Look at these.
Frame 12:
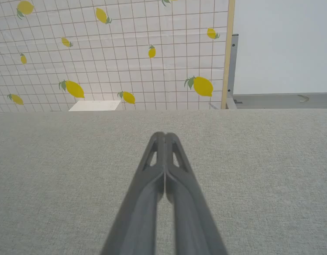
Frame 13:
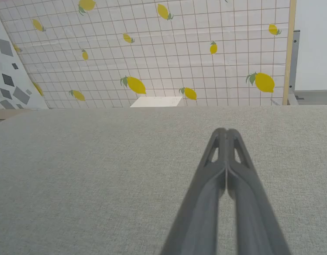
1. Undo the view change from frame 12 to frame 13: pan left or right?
right
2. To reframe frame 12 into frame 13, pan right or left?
left
